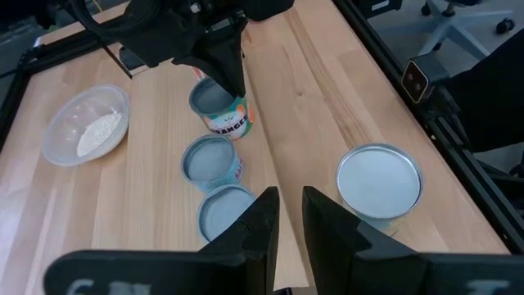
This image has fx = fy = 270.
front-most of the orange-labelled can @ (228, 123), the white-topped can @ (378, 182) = white-topped can
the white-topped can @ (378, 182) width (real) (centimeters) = 6.7
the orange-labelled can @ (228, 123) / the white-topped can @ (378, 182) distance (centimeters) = 17.5
